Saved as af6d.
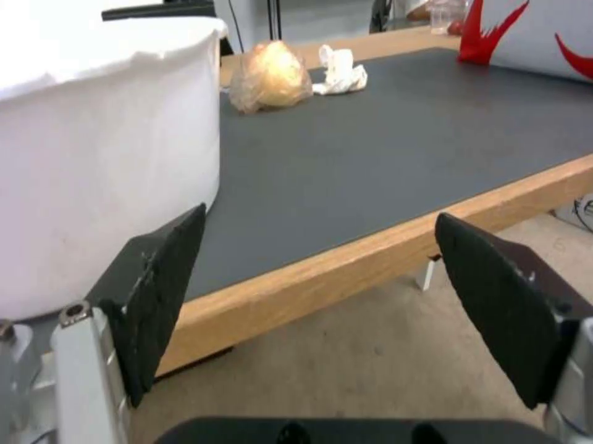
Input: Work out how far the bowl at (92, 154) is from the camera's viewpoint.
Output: 5.1 inches
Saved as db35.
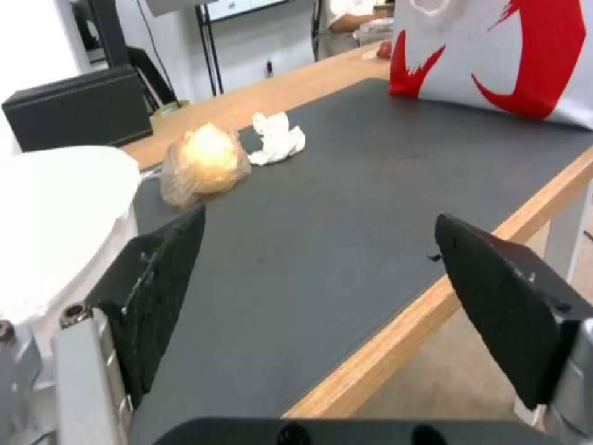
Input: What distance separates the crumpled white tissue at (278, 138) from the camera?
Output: 15.8 inches
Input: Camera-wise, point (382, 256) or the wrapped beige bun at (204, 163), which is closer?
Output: Point (382, 256)
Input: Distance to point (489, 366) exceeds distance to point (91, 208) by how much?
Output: 30.6 inches
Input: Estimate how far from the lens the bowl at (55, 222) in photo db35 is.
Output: 9.6 inches
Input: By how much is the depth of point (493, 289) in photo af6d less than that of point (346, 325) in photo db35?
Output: 4.5 inches
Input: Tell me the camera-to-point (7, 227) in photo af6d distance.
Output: 4.9 inches
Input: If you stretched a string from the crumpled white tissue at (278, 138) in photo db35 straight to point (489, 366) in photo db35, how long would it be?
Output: 40.3 inches
